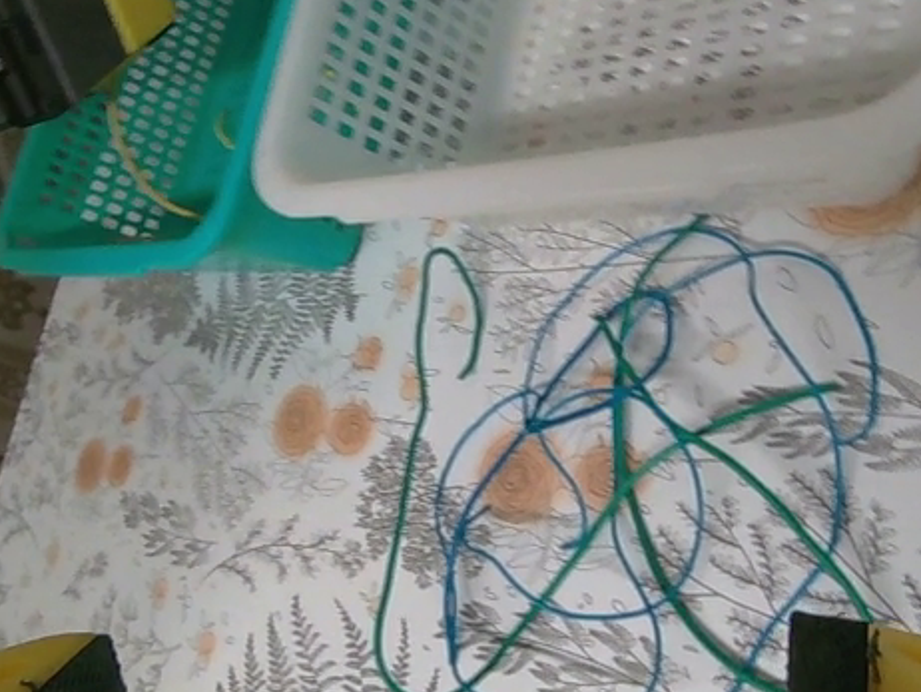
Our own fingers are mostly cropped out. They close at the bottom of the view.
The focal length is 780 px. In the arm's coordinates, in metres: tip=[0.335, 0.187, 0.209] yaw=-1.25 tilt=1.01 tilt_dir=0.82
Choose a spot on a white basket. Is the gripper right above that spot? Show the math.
White basket: at (501, 50)
Going straight down, the gripper lands at: (843, 678)
Offset right in the image ≈ -0.099 m
Offset up in the image ≈ 0.296 m
Image right, in the arm's axes = (cos(yaw), sin(yaw)) = (cos(-1.25), sin(-1.25)) = (0.315, -0.949)
Image up, in the arm's axes = (-sin(yaw), cos(yaw)) = (0.949, 0.315)
Move = offset right × image right + offset up × image up = -0.099 × (0.315, -0.949) + 0.296 × (0.949, 0.315) = (0.250, 0.187) m
Goal = tip + move = (0.335, 0.187) + (0.250, 0.187) = (0.585, 0.374) m
Length of the move = √(0.250² + 0.187²) = 0.312 m
Lined up (within 0.02 m)? 0.312 ≥ 0.02, so no
